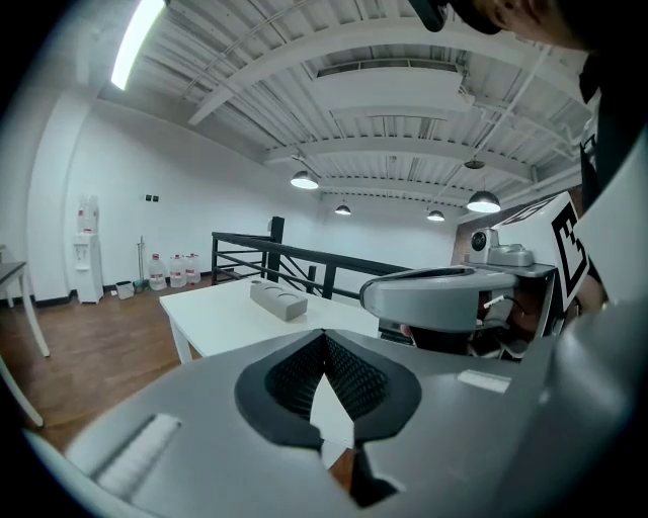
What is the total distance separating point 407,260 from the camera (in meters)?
5.014

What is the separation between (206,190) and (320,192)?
442.7cm

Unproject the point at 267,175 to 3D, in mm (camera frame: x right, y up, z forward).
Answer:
(-1340, 1991, 3410)

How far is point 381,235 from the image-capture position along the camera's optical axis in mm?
5329

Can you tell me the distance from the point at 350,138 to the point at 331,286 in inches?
105.91

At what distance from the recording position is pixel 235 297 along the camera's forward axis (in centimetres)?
63.4

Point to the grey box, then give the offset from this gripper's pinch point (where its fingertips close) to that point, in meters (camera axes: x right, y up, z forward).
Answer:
[278,300], offset (-0.171, -0.114, 0.443)

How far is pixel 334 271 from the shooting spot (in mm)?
979

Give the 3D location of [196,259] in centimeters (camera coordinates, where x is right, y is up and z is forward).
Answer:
(-213.3, -5.3, 219.5)

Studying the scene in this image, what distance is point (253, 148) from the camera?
280.6cm

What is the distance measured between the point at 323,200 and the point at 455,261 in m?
5.377

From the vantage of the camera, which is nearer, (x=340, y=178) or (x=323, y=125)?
(x=323, y=125)

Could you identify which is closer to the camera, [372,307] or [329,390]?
[372,307]

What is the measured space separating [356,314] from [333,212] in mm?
5719

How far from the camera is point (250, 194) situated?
3137 mm

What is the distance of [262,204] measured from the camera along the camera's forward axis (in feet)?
11.542

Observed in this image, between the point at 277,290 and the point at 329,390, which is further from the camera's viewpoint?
the point at 277,290

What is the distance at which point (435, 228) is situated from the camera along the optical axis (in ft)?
14.970
